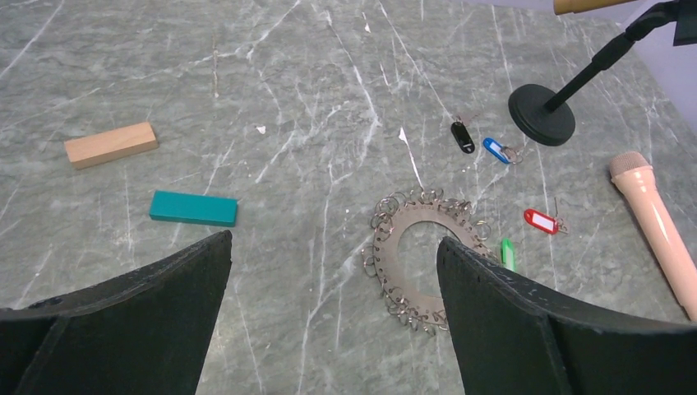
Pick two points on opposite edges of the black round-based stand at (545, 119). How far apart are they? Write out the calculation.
True size ≈ 10.6 cm
Edge pixels: (516, 90), (567, 140)
Size in the image = √((567 - 516)² + (140 - 90)²) = 71 px
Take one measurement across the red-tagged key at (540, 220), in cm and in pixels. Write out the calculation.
True size ≈ 5.0 cm
Edge pixels: (524, 212), (559, 229)
Size in the image = √((559 - 524)² + (229 - 212)²) = 39 px
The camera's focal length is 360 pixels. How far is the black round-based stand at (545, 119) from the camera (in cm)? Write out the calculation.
Distance = focal length · true size / size in the image = 360 · 10.6 / 71 = 53.7 cm
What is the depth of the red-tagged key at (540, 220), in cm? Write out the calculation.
Distance = focal length · true size / size in the image = 360 · 5.0 / 39 = 46.2 cm
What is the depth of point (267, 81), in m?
0.442
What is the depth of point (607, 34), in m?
0.728
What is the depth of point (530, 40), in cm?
64.1
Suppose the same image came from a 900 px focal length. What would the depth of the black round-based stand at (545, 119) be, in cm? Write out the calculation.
Distance = focal length · true size / size in the image = 900 · 10.6 / 71 = 134.4 cm
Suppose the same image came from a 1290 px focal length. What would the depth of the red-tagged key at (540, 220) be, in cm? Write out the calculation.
Distance = focal length · true size / size in the image = 1290 · 5.0 / 39 = 165.4 cm
